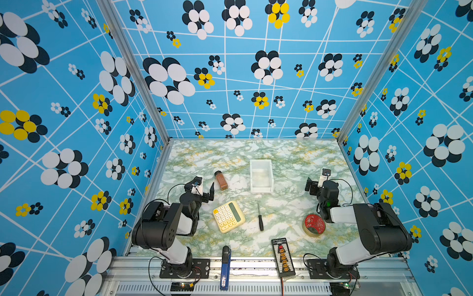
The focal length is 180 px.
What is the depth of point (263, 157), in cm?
113.3
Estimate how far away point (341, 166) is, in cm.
108.4
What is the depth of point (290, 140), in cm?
121.6
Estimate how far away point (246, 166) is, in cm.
108.7
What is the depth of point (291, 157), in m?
1.134
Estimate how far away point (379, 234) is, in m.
0.452
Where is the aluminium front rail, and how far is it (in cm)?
(257, 272), 76.1 cm
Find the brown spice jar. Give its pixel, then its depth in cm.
(222, 181), 97.4 cm
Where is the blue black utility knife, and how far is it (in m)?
(226, 250), 0.751 m
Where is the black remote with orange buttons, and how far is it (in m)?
(283, 259), 0.755 m
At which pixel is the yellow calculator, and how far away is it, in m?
(229, 216), 0.869 m
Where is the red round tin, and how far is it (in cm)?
(313, 225), 83.0 cm
